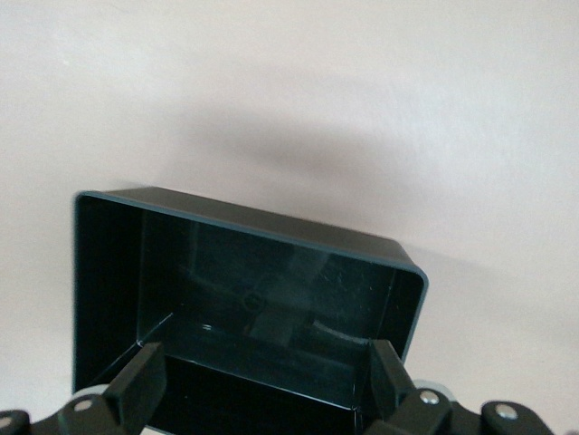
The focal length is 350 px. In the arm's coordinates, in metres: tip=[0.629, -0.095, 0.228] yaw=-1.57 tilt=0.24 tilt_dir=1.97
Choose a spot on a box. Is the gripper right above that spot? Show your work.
Box: pixel (264, 304)
Spot straight below the gripper: (325, 231)
Offset right in the picture: about -0.076 m
Offset up in the picture: about -0.098 m
Picture right, in the arm's axes = (cos(yaw), sin(yaw)) = (cos(-1.57), sin(-1.57)) = (0.001, -1.000)
Picture up, in the arm's axes = (-sin(yaw), cos(yaw)) = (1.000, 0.001)
Move = offset right * picture right + offset up * picture up = -0.076 * (0.001, -1.000) + (-0.098) * (1.000, 0.001) = (-0.098, 0.076) m
New position = tip + move = (0.629, -0.095) + (-0.098, 0.076) = (0.531, -0.019) m
Length of the move = sqrt((-0.098)^2 + 0.076^2) = 0.124 m
Lined up (within 0.02 m)? 0.124 >= 0.02, so no
